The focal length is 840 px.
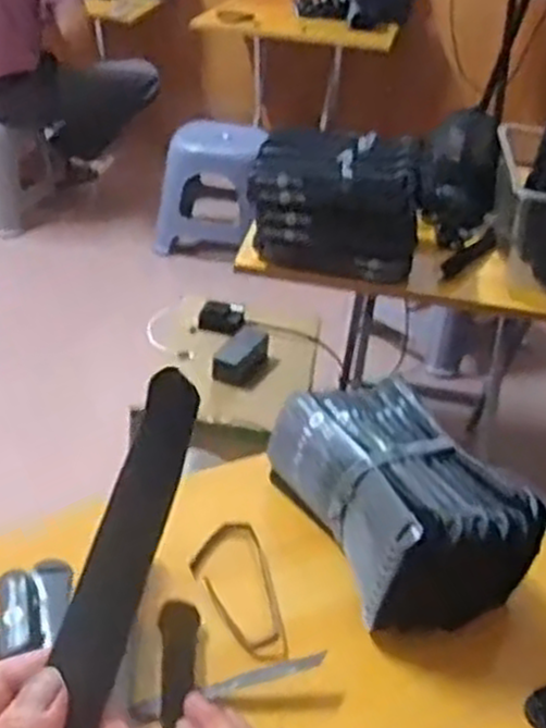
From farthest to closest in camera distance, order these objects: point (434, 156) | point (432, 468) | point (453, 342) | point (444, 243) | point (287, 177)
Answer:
point (453, 342), point (434, 156), point (444, 243), point (287, 177), point (432, 468)

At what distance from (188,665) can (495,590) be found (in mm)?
215

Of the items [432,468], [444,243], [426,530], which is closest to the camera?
[426,530]

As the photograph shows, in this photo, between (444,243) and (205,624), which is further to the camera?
(444,243)

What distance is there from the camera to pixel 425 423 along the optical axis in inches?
27.14

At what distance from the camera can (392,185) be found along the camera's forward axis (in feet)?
3.38

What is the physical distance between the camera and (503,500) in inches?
23.56

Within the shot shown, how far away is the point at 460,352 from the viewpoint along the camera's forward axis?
1852 mm

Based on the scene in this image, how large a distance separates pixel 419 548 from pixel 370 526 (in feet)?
0.18

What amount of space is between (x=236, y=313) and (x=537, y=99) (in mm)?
1276

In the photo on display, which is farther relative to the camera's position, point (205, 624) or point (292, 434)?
point (292, 434)

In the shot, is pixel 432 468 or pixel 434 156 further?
pixel 434 156

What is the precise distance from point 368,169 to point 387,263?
0.389 feet

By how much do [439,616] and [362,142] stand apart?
2.266 feet

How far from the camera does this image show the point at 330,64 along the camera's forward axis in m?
2.82

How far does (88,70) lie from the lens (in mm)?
2203

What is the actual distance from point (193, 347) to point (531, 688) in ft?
3.30

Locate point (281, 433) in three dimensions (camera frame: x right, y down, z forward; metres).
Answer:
(0.006, 0.059, 0.710)

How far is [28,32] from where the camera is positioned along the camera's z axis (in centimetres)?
207.8

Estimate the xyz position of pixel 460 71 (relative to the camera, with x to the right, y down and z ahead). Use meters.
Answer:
(0.547, -0.856, 2.541)

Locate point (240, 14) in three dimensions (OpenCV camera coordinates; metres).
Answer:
(-0.101, -1.067, 2.612)

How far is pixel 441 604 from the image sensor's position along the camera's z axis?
57.7cm

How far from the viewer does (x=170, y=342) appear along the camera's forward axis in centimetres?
149.0
